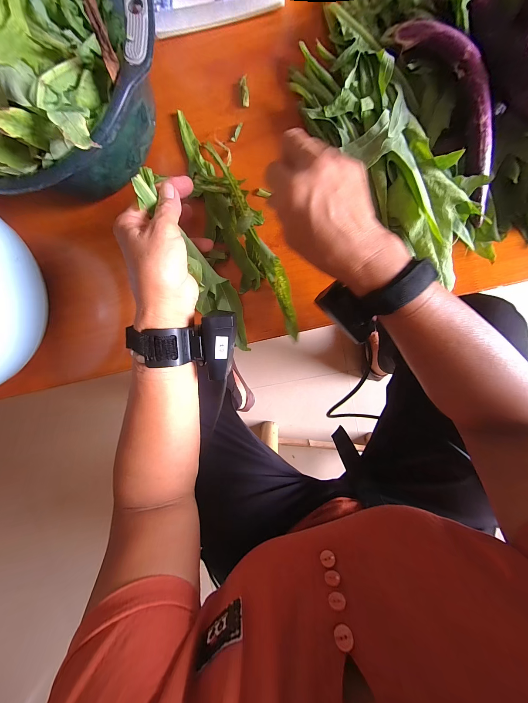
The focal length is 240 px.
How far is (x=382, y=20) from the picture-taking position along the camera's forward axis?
0.269 metres

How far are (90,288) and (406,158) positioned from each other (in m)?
0.423

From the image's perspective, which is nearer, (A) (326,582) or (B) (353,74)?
(A) (326,582)

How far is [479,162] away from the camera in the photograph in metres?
0.250

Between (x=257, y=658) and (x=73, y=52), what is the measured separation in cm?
50.0

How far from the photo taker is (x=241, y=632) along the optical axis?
0.172 m

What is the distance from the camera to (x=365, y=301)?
23.1cm

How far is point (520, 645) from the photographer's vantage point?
0.428ft

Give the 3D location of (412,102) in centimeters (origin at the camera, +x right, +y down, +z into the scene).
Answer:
(16.4, -27.4, 26.9)

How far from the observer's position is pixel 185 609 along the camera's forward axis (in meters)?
0.191

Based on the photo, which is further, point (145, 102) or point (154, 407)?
point (145, 102)

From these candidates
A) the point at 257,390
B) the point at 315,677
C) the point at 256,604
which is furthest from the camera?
the point at 257,390

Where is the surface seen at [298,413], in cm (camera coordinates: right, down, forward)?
(11.0, 20.2, 78.9)

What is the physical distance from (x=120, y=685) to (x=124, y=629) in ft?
0.084

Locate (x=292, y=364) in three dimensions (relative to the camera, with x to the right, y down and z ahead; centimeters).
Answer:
(9.0, 4.3, 78.2)

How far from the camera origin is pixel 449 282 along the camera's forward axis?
270mm

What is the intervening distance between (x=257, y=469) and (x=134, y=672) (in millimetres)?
211

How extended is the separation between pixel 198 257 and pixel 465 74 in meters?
0.317

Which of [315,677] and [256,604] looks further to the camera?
[256,604]

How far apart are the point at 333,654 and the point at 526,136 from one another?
48.9 centimetres

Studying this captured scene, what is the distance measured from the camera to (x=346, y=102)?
0.265 metres

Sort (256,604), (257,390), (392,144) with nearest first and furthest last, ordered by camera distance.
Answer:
(256,604) < (392,144) < (257,390)

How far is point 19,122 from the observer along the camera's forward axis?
19.2 cm
